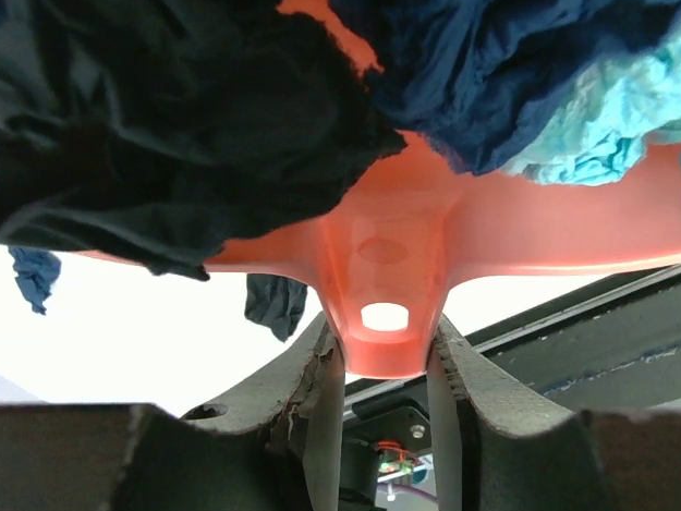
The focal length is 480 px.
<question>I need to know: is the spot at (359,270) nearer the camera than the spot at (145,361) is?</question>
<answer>yes</answer>
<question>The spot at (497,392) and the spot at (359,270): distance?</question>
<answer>1.8 in</answer>
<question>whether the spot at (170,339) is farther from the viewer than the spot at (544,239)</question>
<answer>yes</answer>
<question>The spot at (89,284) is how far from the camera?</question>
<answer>17.0 in</answer>
